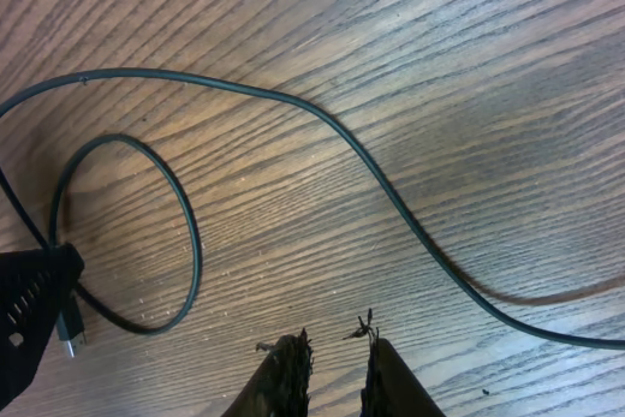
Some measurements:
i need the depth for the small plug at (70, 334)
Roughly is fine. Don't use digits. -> Twenty-five centimetres
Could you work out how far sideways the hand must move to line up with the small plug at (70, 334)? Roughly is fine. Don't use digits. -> Left: eighteen centimetres
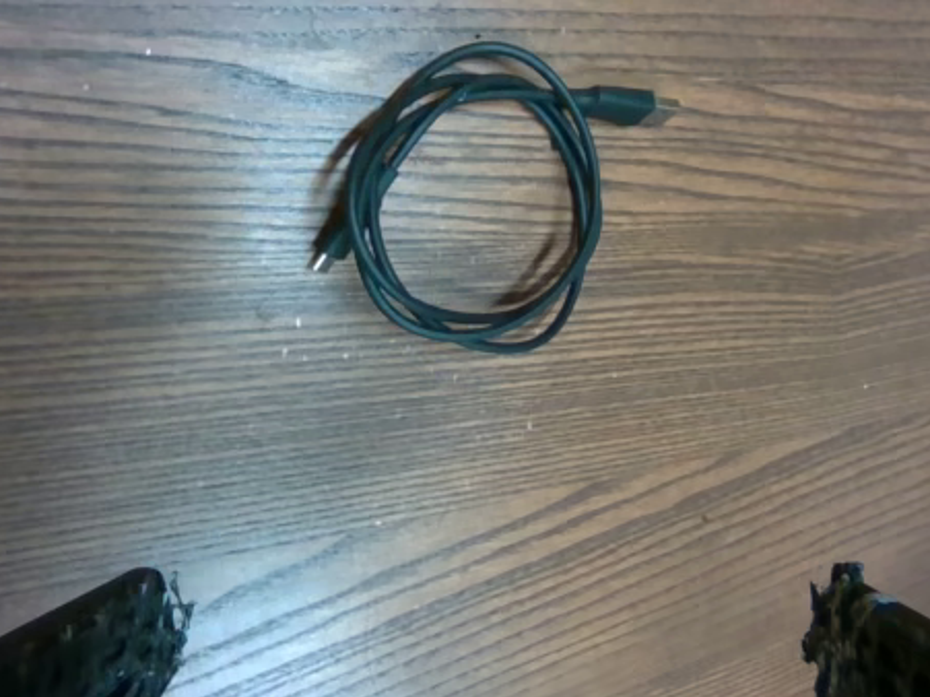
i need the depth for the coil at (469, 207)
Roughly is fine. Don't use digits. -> Twenty-four centimetres
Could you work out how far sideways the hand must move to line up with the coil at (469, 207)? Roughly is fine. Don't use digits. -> Left: one centimetre
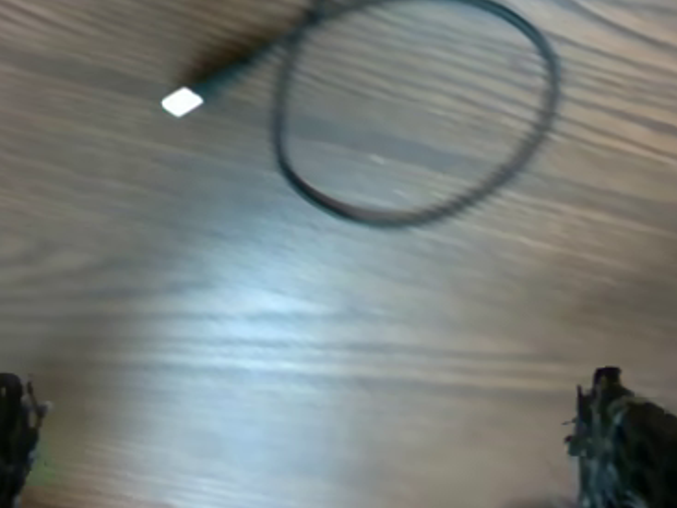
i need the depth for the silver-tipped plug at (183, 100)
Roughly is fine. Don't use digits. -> Twenty-five centimetres
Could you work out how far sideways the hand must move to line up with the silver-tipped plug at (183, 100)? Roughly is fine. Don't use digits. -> Left: five centimetres
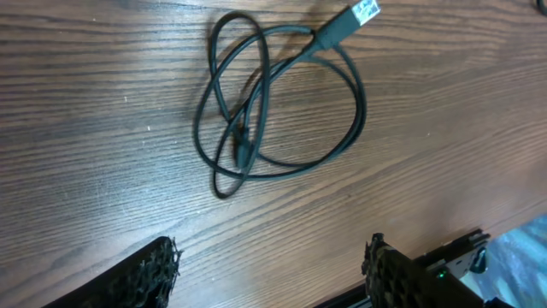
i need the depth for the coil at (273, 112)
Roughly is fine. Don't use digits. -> Twenty-one centimetres
